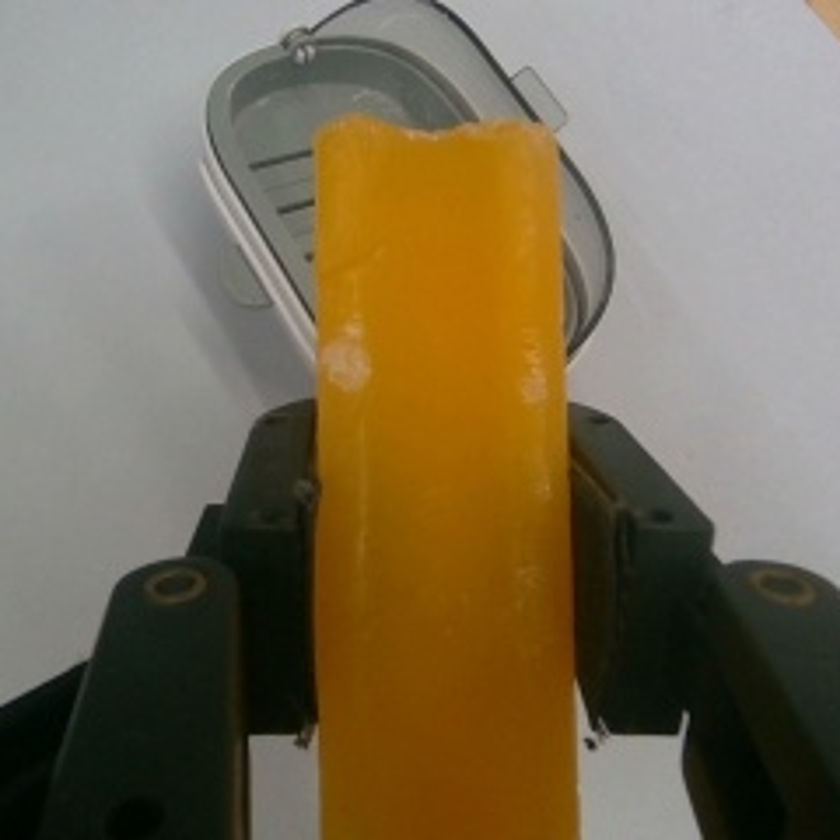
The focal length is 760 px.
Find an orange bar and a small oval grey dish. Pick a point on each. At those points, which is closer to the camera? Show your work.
Orange bar: pixel (446, 474), depth ≈ 8.7 cm
Small oval grey dish: pixel (274, 159), depth ≈ 21.6 cm
Depths: 8.7 < 21.6
Closer to the camera: orange bar
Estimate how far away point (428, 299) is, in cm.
8.9
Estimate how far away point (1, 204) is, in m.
0.253
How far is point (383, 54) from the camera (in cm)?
22.4
